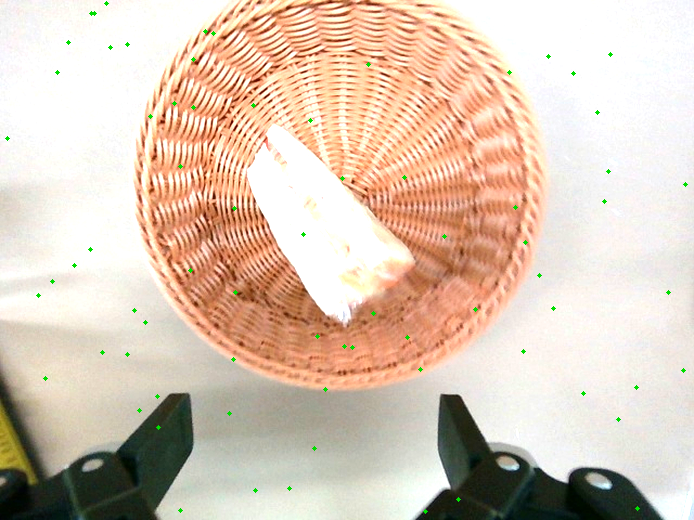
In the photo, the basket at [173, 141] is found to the left of the gripper.
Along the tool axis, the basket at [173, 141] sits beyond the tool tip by 6 in.
